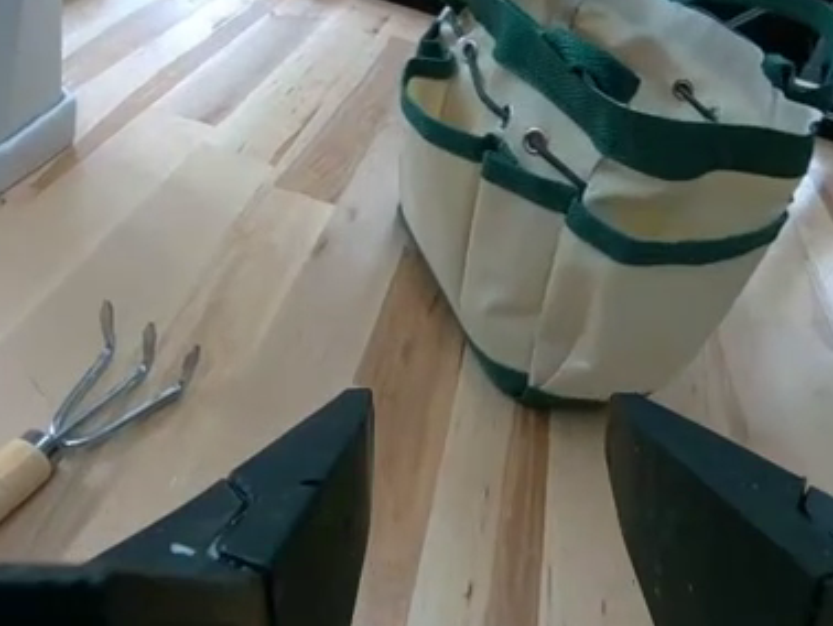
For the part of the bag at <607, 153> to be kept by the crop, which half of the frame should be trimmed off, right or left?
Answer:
left
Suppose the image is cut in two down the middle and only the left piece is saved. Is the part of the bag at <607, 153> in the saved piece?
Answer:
no
